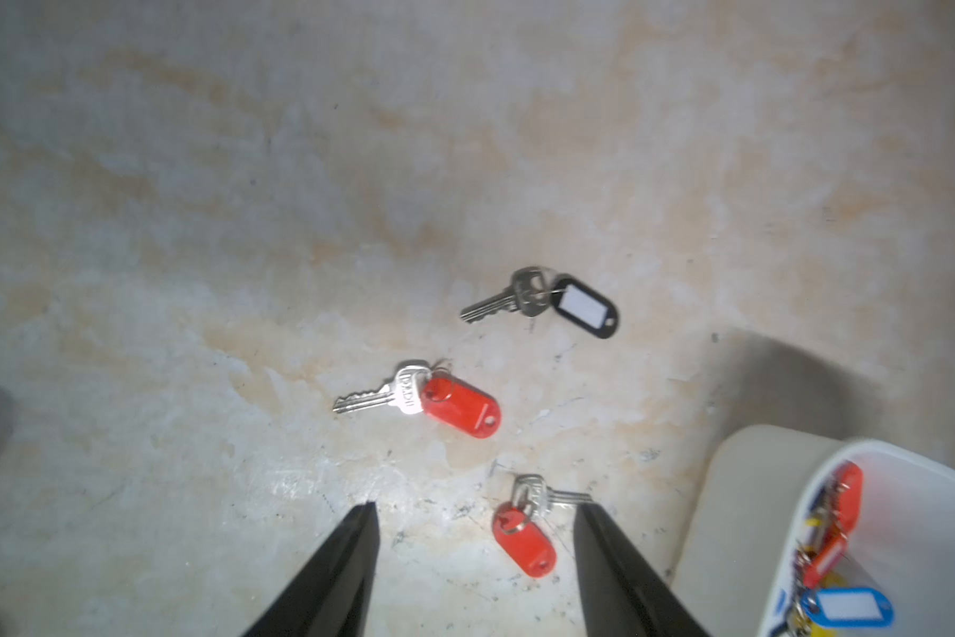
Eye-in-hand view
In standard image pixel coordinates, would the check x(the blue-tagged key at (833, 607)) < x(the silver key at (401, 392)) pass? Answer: no
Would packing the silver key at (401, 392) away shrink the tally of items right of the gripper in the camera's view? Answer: no
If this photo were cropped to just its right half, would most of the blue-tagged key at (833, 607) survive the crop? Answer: yes
